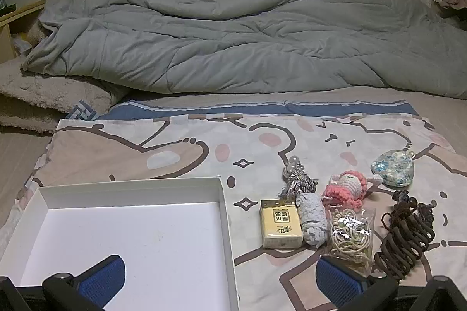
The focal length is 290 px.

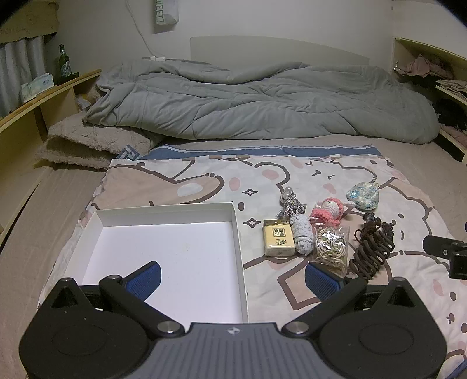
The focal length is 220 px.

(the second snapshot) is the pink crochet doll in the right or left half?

Right.

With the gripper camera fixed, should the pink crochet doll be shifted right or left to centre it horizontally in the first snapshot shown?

Left.

